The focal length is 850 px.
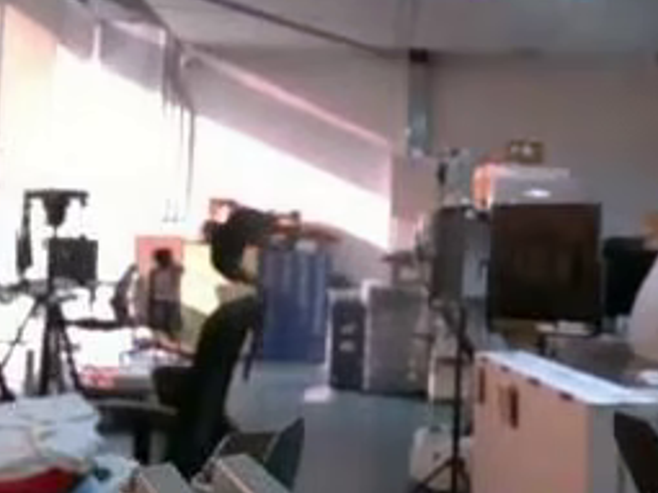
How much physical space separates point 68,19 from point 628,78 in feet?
17.502

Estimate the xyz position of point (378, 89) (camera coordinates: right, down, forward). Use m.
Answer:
(0.484, -1.497, 8.062)

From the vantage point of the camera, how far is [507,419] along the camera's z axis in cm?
158.7

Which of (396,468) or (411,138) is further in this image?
(411,138)

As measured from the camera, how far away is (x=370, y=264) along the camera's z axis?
8039 mm

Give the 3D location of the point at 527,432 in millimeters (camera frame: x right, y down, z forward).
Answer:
(349, 324, 1460)

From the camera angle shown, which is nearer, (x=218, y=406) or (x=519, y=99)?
(x=218, y=406)

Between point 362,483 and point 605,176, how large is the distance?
5147 mm

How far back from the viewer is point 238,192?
8.130m

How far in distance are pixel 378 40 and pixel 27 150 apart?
10.619 feet

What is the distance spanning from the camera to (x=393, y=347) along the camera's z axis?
251.96 inches

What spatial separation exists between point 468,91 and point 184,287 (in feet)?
10.692

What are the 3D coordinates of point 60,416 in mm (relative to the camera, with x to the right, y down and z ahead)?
(-320, 205, 1072)

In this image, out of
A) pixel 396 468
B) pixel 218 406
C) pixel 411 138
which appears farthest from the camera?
pixel 411 138

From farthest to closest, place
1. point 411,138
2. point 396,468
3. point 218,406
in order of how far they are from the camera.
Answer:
point 411,138 → point 396,468 → point 218,406

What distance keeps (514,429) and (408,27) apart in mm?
6519

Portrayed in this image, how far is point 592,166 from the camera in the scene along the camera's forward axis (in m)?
8.067

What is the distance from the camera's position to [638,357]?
2.838 m

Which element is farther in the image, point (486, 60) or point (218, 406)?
point (486, 60)

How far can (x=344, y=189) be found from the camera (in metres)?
8.070

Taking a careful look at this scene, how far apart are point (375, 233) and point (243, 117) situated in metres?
1.655

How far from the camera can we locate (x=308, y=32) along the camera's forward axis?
7.907m

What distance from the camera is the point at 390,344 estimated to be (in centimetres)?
639.9
